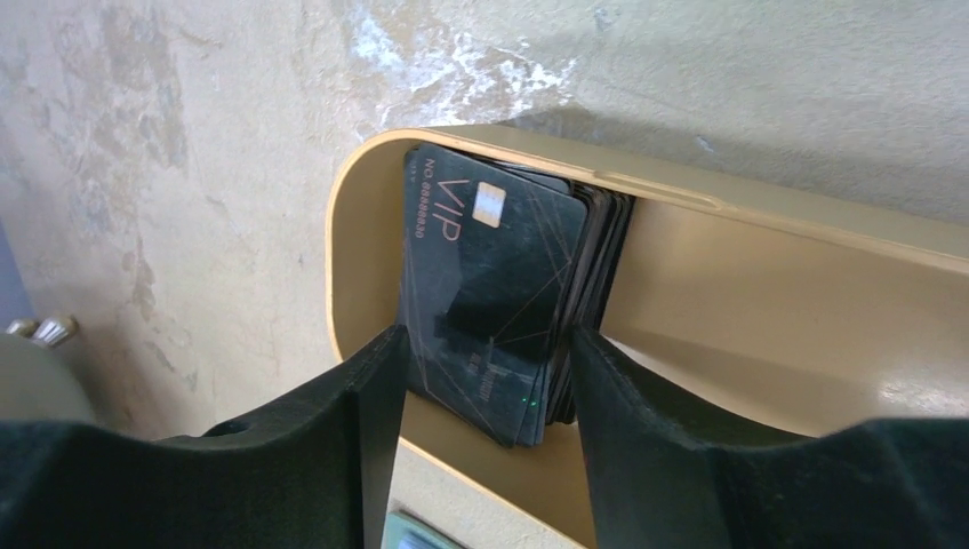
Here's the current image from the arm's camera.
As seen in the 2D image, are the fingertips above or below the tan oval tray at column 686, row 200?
below

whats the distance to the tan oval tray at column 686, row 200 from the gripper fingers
73 millimetres

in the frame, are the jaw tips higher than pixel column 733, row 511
yes

